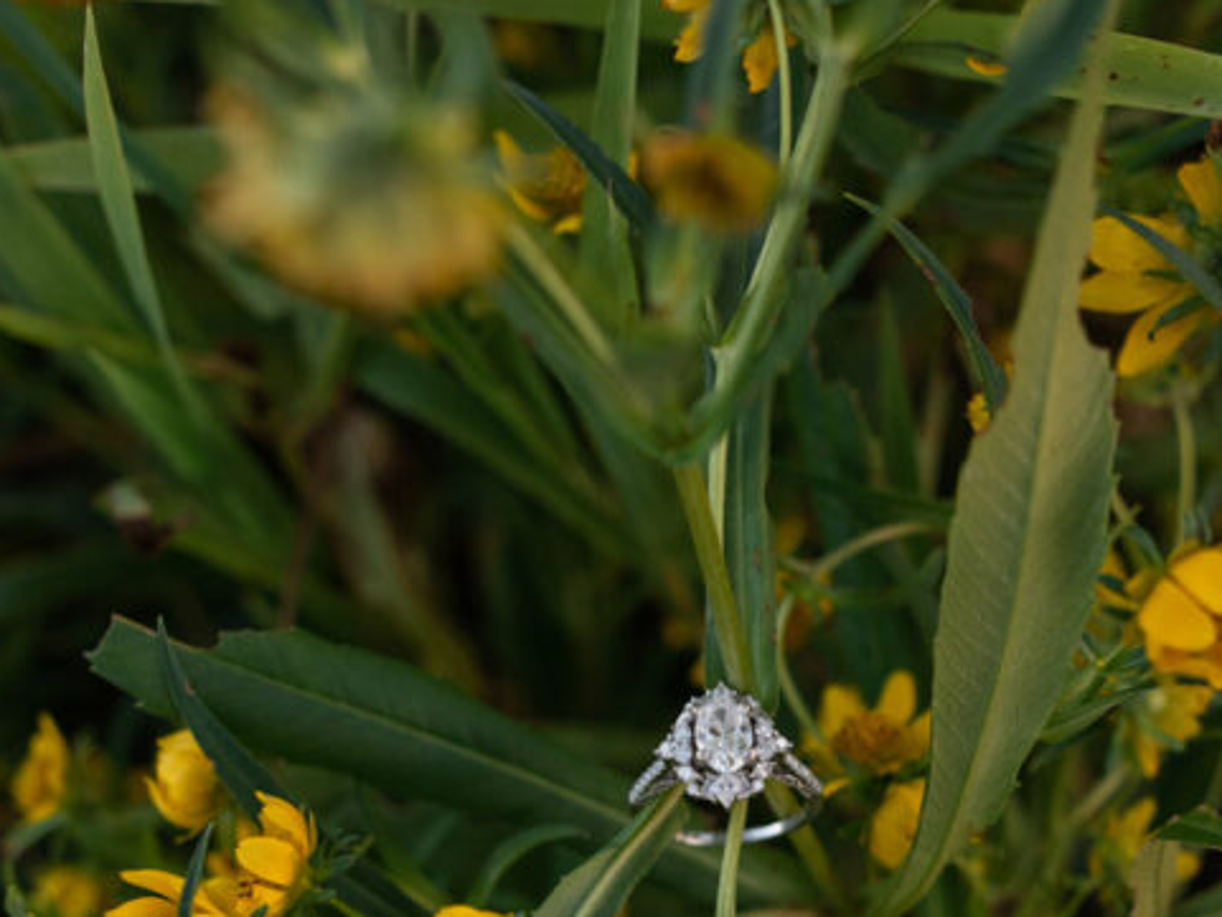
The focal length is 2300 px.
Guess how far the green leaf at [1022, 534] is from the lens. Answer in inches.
Looks like 9.8 inches.
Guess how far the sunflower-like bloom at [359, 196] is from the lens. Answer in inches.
Looks like 6.7 inches.
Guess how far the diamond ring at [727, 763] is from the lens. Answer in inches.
Looks like 10.3 inches.
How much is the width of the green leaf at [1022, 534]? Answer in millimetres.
I'd say 16 millimetres.
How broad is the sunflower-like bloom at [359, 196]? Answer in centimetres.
Somewhere near 2.2 centimetres.
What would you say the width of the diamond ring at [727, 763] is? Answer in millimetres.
I'd estimate 20 millimetres.
